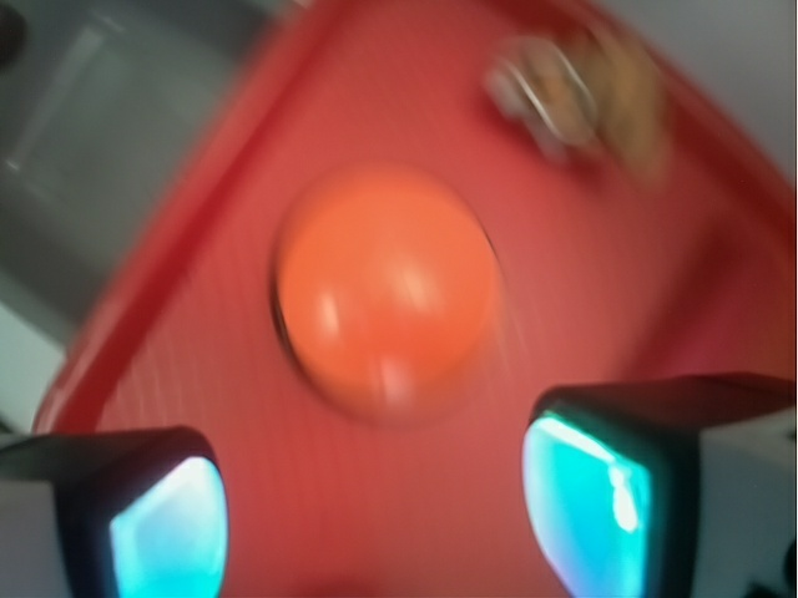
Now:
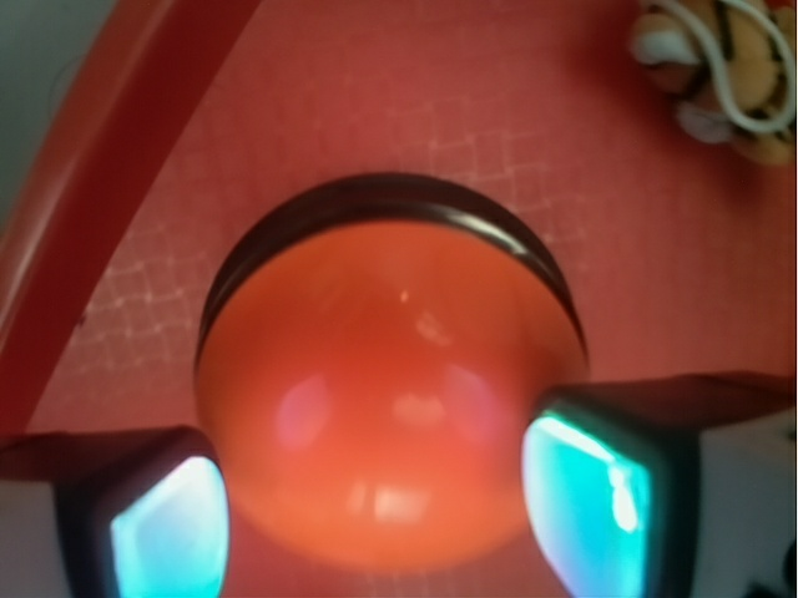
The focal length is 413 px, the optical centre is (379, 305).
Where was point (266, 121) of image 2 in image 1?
[291, 170]
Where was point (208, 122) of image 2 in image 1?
[260, 172]
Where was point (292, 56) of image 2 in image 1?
[304, 138]
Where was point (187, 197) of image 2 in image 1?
[247, 212]
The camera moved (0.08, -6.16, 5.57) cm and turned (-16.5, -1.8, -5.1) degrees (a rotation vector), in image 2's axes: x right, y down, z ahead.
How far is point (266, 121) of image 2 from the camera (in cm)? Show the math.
Same point in image 1: (291, 170)
Lens distortion: small
Corrected for the turn = (291, 170) rotated by (16.5, 1.8, 5.1) degrees = (312, 13)
Disparity in y = 13 − 121 = -108 px
Pixels from centre = 13 − 305 = -292 px
Depth = (focal length × move down − pixels from centre × move ahead) ÷ disparity = (413 × (-6.16) − (-292) × 5.57) ÷ (-108) = (-2544.08 − (-1626.44)) ÷ (-108) = -917.64 ÷ (-108) = 8.5 cm
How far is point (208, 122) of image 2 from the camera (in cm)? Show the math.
Same point in image 1: (260, 172)
Lens distortion: small
Corrected for the turn = (260, 172) rotated by (16.5, 1.8, 5.1) degrees = (276, 13)
Disparity in y = 13 − 122 = -109 px
Pixels from centre = 13 − 305 = -292 px
Depth = (focal length × move down − pixels from centre × move ahead) ÷ disparity = (413 × (-6.16) − (-292) × 5.57) ÷ (-109) = (-2544.08 − (-1626.44)) ÷ (-109) = -917.64 ÷ (-109) = 8.4 cm
